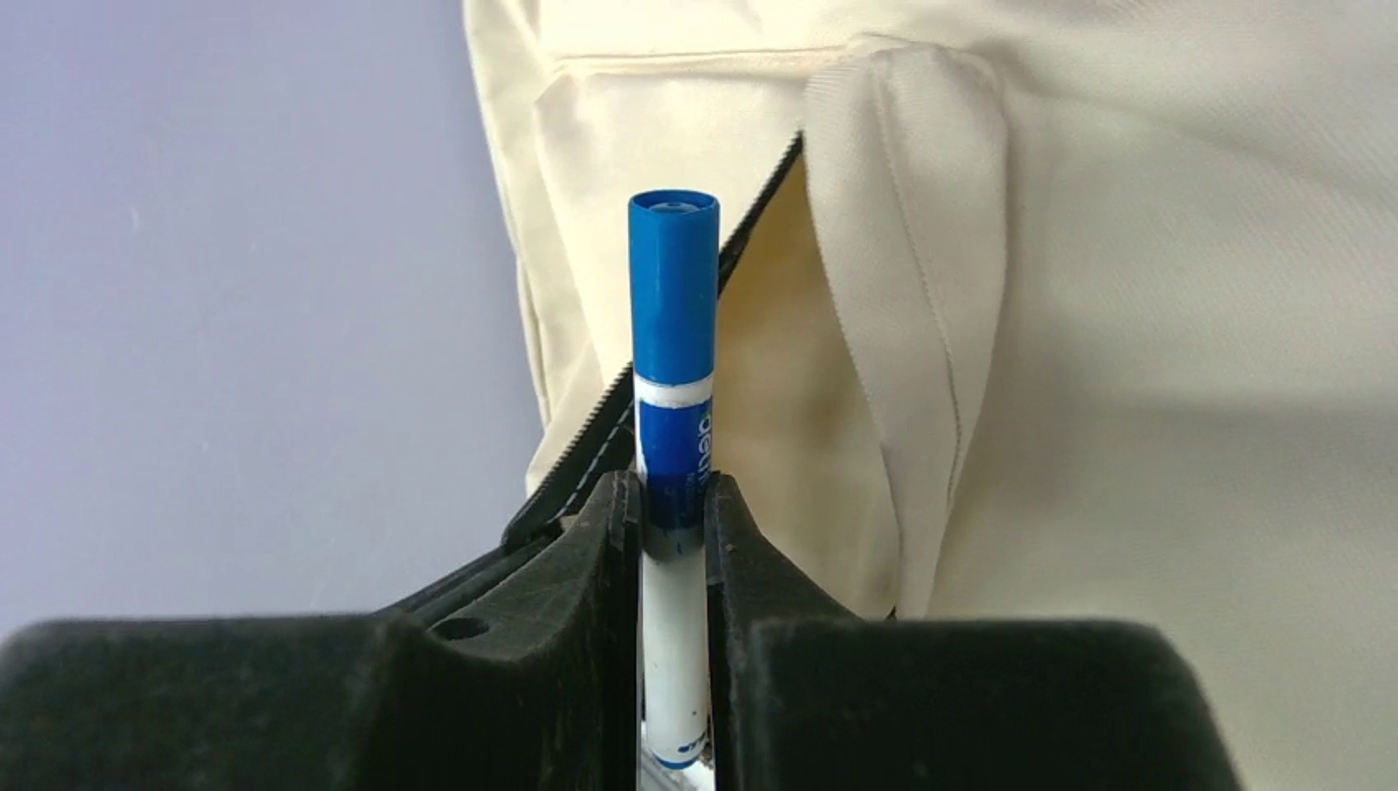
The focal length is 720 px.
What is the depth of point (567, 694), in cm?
6.1
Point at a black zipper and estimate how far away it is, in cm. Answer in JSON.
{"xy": [599, 452], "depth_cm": 16.5}
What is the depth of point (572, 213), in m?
0.234
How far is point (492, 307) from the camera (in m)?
0.602
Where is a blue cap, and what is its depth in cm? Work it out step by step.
Pixel: (671, 213)
Opposite edges: (673, 190), (673, 384)
Apparent size = 384 - 190 = 194 px
Actual size ~ 3.2 cm
Distance from the camera = focal length * actual size / apparent size = 720 * 3.2 / 194 = 11.9 cm
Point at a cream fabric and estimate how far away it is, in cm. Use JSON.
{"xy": [1055, 399], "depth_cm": 15.9}
